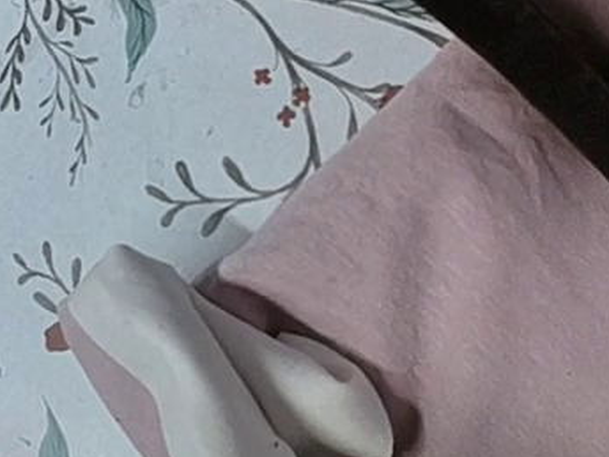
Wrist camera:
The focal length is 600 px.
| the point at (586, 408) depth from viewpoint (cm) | 8.8 |
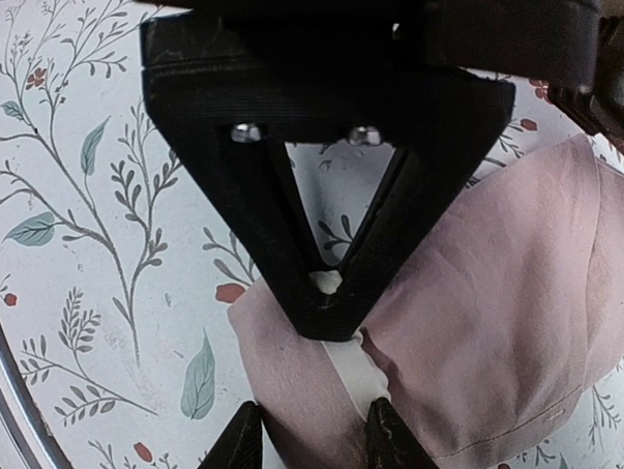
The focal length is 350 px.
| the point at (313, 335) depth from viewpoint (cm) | 9.9 |
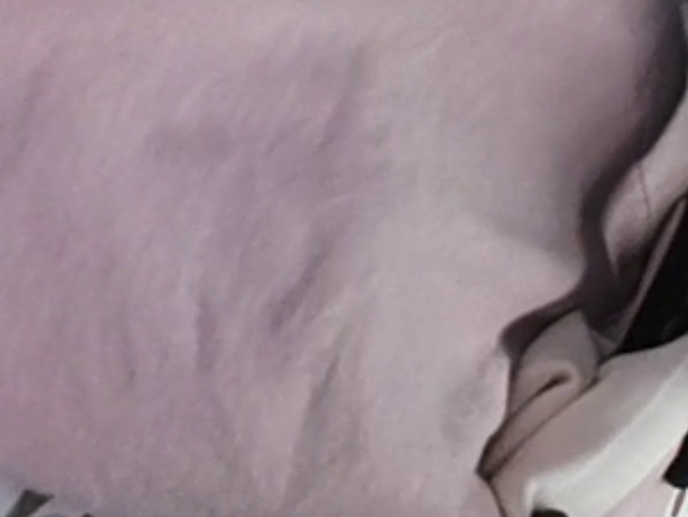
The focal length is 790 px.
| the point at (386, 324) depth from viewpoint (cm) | 8.6 |
